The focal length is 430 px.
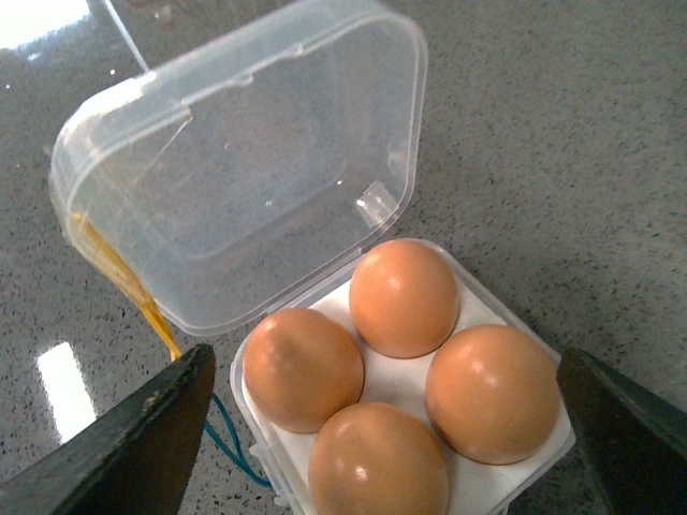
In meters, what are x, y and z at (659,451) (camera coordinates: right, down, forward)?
(0.053, 0.032, 0.072)

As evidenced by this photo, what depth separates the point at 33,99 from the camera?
397 millimetres

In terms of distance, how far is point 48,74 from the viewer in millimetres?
420

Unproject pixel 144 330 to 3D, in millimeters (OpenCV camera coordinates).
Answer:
(-106, 36, 226)

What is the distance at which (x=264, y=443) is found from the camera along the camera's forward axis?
148 mm

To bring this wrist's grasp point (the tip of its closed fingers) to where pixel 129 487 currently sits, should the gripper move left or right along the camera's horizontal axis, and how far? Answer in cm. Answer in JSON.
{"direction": "left", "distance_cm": 4.2}

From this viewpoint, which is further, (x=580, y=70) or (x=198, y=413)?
(x=580, y=70)

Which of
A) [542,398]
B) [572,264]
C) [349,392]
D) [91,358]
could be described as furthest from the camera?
[91,358]

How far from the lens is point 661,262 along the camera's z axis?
19.4cm

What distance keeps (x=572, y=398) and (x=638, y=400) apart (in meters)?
0.017

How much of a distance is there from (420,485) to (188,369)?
0.068m

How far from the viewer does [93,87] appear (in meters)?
0.388

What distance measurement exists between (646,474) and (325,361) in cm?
9.1

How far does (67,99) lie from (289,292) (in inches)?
13.35

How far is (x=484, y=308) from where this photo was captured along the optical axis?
0.543 feet

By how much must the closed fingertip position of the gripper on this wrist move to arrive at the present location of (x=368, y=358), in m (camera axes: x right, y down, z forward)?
(0.001, 0.014, 0.063)

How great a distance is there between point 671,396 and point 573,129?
0.157 m

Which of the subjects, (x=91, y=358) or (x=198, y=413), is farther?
(x=91, y=358)

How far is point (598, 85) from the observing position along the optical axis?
0.876ft

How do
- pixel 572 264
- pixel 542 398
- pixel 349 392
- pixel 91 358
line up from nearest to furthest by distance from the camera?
1. pixel 542 398
2. pixel 349 392
3. pixel 572 264
4. pixel 91 358

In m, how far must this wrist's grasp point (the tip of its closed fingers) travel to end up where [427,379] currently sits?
0.050

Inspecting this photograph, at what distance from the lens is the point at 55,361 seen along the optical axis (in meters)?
0.225

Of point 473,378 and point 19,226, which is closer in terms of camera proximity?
point 473,378

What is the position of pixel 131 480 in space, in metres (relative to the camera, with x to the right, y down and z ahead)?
(-0.034, 0.035, 0.067)

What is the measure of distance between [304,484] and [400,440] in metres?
0.045

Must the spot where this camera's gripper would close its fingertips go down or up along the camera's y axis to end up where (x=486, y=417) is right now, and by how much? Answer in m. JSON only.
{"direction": "down", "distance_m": 0.022}

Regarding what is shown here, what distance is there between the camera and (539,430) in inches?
4.80
